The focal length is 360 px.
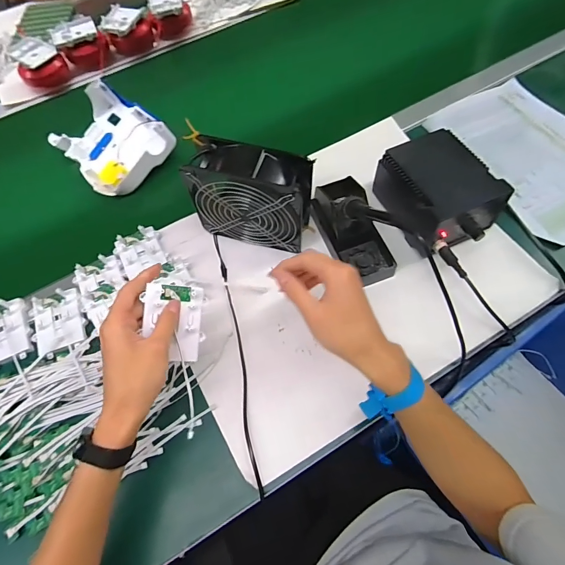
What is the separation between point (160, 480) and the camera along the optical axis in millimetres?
415

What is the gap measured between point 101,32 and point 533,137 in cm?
79.8

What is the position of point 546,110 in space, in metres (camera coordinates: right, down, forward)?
(0.441, -0.286, 0.608)

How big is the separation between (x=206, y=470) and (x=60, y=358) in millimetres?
240

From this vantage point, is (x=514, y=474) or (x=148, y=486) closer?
(x=514, y=474)

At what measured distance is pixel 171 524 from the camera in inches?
15.72

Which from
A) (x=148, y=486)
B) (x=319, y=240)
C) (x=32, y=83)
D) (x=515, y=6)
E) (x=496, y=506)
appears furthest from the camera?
(x=515, y=6)

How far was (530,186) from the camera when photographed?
56.2 cm

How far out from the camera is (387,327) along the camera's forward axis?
524mm

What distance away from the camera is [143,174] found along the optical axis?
582 mm

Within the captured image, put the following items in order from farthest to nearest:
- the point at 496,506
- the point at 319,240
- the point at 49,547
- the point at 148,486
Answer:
the point at 319,240
the point at 148,486
the point at 496,506
the point at 49,547

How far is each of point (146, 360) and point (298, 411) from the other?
203mm

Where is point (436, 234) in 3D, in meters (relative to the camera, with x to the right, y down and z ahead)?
(0.208, -0.065, 0.491)

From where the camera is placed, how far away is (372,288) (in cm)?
53.0

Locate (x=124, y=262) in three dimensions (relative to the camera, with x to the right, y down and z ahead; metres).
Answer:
(-0.227, -0.028, 0.524)

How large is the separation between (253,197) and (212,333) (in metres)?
0.186

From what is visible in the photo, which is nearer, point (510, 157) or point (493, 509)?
point (493, 509)

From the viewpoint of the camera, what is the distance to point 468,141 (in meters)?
0.585

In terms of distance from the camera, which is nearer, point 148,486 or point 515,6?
point 148,486

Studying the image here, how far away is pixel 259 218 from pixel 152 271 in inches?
5.97

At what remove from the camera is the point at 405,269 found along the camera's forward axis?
1.623ft

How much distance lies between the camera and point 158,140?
0.583 metres

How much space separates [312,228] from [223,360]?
0.232 meters
